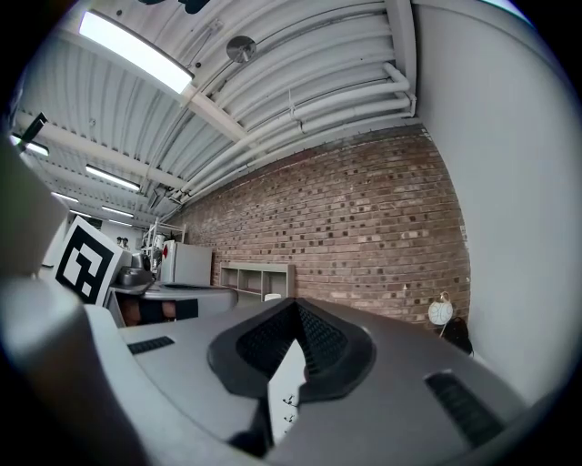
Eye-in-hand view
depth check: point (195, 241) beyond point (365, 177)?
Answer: Yep
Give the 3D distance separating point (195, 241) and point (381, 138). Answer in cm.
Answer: 310.1
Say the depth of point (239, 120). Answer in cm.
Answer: 137.4
